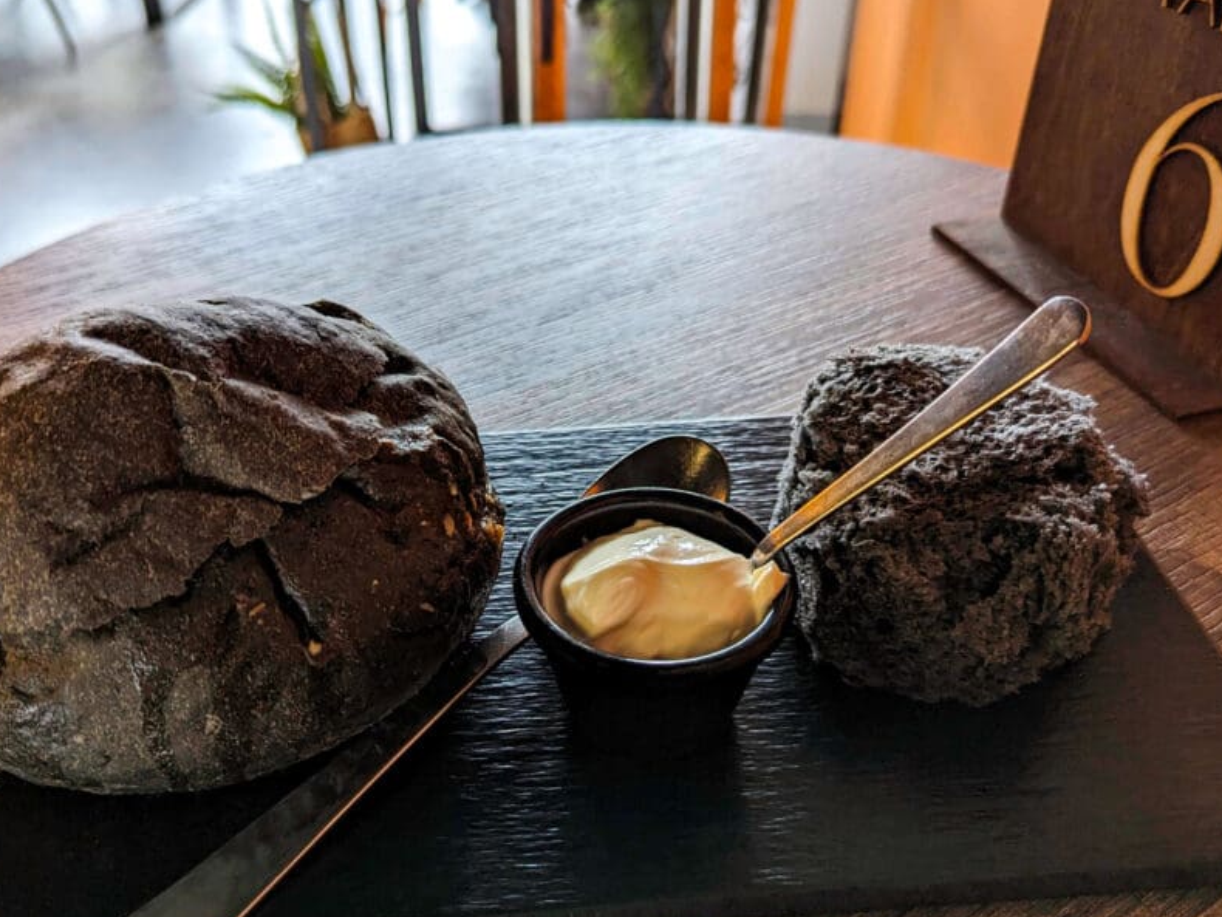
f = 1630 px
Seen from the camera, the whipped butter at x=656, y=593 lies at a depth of 37.1 cm.
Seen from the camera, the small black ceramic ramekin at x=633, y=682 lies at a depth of 35.5 cm.
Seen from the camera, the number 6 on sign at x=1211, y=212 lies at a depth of 51.3 cm.
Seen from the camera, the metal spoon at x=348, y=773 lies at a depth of 36.4 cm.
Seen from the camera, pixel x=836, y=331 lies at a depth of 55.3 cm.
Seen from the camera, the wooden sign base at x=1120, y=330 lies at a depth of 55.4 cm.
